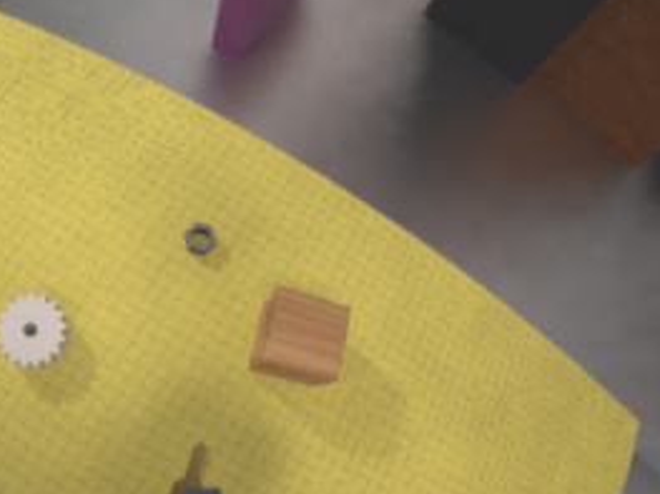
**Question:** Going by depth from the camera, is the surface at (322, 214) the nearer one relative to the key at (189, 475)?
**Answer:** No.

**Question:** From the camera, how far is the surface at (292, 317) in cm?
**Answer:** 22

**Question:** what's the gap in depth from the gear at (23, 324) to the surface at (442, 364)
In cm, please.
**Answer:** 10

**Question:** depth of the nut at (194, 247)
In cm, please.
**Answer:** 24

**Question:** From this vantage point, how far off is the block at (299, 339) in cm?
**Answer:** 21

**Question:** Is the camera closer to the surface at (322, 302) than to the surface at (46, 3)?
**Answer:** Yes.

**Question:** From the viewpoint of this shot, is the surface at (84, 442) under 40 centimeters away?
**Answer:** Yes.

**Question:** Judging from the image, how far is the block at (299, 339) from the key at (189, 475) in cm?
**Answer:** 9

